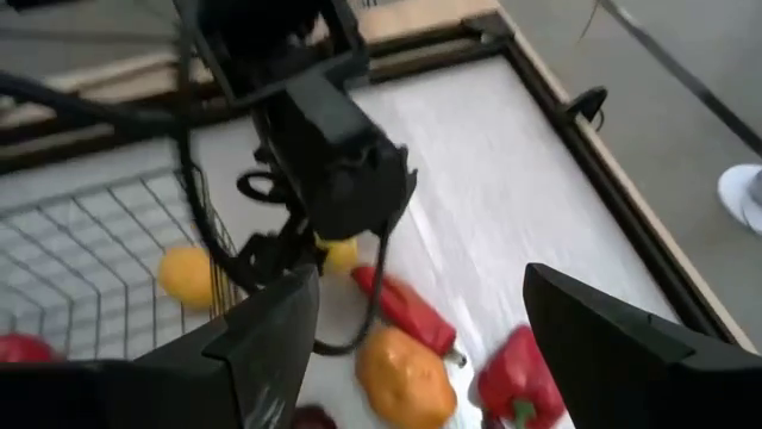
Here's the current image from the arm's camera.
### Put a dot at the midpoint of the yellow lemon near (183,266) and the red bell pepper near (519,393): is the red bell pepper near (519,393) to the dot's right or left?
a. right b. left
a

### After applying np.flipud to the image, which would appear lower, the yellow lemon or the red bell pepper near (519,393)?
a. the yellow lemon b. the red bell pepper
a

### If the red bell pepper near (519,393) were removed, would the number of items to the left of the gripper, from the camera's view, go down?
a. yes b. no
b

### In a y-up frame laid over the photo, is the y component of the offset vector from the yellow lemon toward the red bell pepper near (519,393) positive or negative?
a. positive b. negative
b

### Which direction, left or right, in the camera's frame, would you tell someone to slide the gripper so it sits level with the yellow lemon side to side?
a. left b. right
a

